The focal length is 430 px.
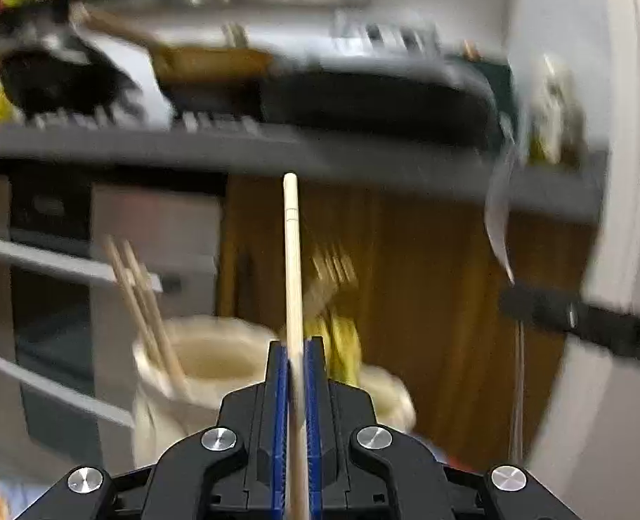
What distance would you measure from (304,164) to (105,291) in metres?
0.335

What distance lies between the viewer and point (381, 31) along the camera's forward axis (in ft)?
1.617

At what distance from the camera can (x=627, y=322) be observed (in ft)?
0.436

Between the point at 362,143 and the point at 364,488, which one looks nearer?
the point at 364,488

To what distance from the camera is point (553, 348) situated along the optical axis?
0.460 metres

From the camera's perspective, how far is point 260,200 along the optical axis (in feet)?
1.627

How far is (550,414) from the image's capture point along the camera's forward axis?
0.461m

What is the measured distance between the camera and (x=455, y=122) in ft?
1.402

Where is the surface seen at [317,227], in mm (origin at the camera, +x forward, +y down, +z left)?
(490, -37, 3)

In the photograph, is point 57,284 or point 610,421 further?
point 57,284

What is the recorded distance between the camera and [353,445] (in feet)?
0.257

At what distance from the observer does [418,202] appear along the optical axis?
1.528 feet

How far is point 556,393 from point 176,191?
1.777 ft

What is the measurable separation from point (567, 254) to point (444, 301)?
0.158m

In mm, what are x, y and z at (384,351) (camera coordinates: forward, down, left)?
(500, 108, -77)

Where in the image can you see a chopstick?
(293, 263)

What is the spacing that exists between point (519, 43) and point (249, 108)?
0.583 metres

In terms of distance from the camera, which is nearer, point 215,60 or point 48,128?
point 48,128
